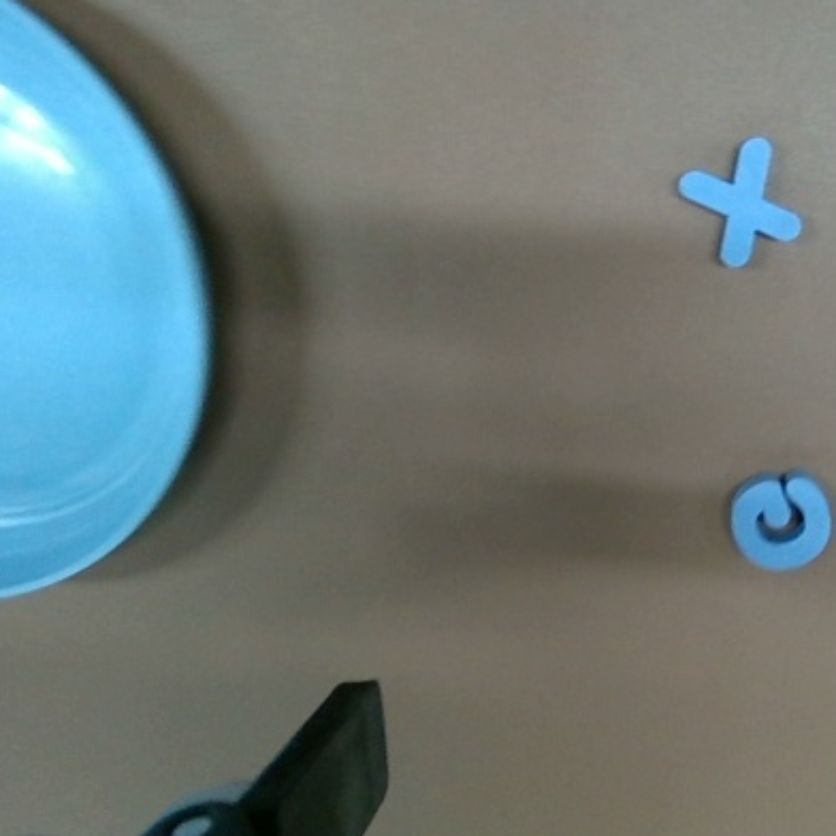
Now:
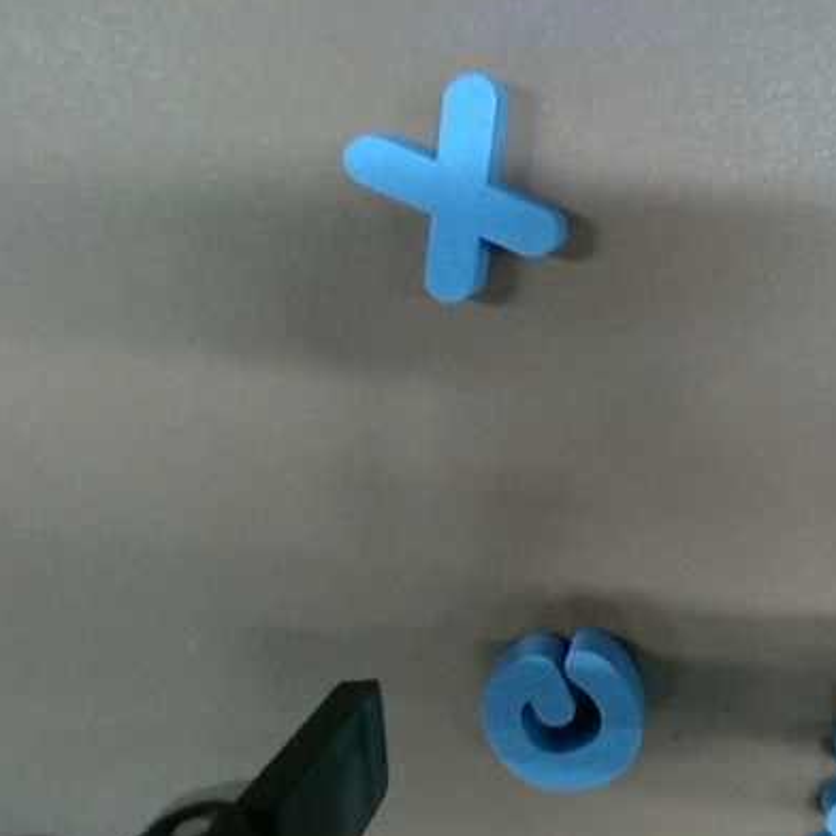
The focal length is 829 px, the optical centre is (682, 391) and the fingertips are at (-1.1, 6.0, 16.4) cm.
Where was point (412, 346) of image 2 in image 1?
[707, 294]
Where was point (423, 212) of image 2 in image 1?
[723, 214]
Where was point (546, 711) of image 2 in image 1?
[772, 517]
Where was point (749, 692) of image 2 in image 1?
out of view
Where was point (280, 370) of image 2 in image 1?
[626, 308]
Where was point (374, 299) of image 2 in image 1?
[690, 264]
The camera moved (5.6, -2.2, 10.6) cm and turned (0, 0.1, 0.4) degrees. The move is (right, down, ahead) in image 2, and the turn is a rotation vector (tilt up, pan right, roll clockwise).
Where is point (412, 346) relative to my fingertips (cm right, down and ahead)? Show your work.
Same point in image 1: (707, 294)
Lens distortion: small
Without the rotation = (707, 294) rotated by (0, -0.1, -0.4) degrees = (705, 294)
Parallax in x = 705 − 412 = 293 px
Pixels from centre = 705 − 682 = 23 px
Depth = (focal length × move right − pixels from centre × move ahead) ÷ parallax = (829 × 5.6 − 23 × 10.6) ÷ 293 = (4642.4 − 243.8) ÷ 293 = 4398.6 ÷ 293 = 15.0 cm
Right of the camera = (x − centre x) × depth ÷ focal length = (412 − 682) × 15.0 ÷ 829 = -4.9 cm
Down from the camera = (y − centre y) × depth ÷ focal length = (346 − 391) × 15.0 ÷ 829 = -0.8 cm
From the fingertips = (right, down, depth) − fingertips = (-4.9, -0.8, 15.0) − (-1.1, 6.0, 16.4) = (-3.8, -6.8, -1.4) cm
Between the fingers? no
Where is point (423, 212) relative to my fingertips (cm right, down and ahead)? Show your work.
Same point in image 1: (723, 214)
Lens distortion: small
Without the rotation = (723, 214) rotated by (0, -0.1, -0.4) degrees = (720, 214)
Parallax in x = 720 − 423 = 297 px
Pixels from centre = 720 − 682 = 38 px
Depth = (focal length × move right − pixels from centre × move ahead) ÷ parallax = (829 × 5.6 − 38 × 10.6) ÷ 297 = (4642.4 − 402.8) ÷ 297 = 4239.6 ÷ 297 = 14.3 cm
Right of the camera = (x − centre x) × depth ÷ focal length = (423 − 682) × 14.3 ÷ 829 = -4.5 cm
Down from the camera = (y − centre y) × depth ÷ focal length = (212 − 391) × 14.3 ÷ 829 = -3.1 cm
From the fingertips = (right, down, depth) − fingertips = (-4.5, -3.1, 14.3) − (-1.1, 6.0, 16.4) = (-3.4, -9.1, -2.1) cm
Between the fingers? no
